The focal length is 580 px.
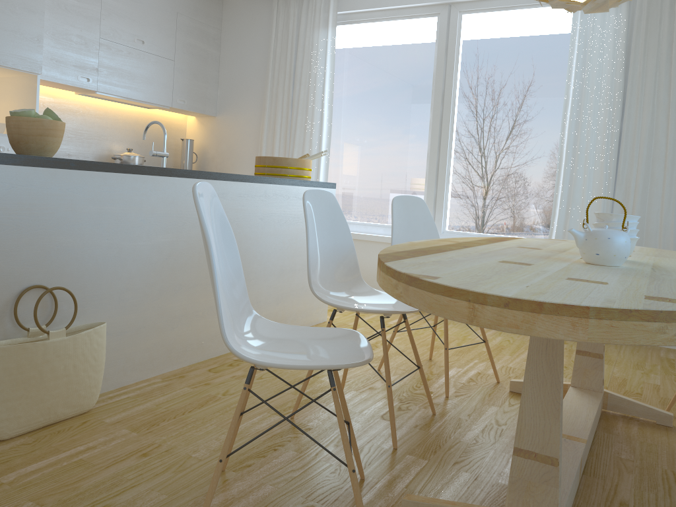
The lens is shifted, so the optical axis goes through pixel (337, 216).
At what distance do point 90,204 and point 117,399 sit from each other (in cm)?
79

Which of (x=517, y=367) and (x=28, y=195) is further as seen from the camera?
(x=517, y=367)

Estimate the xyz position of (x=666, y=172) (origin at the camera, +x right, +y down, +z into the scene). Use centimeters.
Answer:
(216, -29, 385)

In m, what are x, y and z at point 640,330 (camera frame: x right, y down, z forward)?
(0.54, 0.20, 1.05)

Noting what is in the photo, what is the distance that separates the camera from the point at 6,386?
6.26ft

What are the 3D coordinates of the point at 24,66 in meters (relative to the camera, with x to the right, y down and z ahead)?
(-2.07, -0.99, 3.86)

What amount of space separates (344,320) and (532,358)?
2.64m

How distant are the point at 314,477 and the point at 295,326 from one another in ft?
1.58

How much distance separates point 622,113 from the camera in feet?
13.2

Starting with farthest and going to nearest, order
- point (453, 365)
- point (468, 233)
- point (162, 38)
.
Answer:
point (162, 38)
point (468, 233)
point (453, 365)

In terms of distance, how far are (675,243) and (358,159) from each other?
2509 mm

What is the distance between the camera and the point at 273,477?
1811 mm

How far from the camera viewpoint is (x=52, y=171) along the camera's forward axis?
2136 millimetres

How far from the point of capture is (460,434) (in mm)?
2243

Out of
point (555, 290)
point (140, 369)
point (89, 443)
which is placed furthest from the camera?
point (140, 369)

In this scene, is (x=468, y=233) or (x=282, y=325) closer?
(x=282, y=325)

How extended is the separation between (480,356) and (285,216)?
1400 millimetres

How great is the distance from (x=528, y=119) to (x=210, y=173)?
8.69ft

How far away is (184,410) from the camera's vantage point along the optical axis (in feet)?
7.52

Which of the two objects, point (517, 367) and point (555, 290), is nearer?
point (555, 290)

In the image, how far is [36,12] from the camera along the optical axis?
3906mm

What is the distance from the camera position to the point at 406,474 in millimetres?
1886

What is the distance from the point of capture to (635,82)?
3.95m
